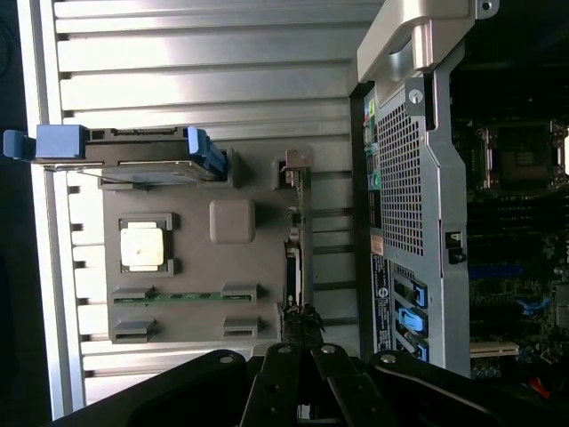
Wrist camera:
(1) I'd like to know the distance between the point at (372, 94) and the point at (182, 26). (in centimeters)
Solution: around 21.3 cm
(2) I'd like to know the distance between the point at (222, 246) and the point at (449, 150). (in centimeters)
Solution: around 23.8 cm
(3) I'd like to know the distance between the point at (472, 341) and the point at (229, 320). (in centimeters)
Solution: around 25.7 cm
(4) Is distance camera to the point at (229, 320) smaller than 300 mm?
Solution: no
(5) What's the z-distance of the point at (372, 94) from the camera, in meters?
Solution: around 0.330 m
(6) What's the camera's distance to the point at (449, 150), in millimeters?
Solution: around 218 mm
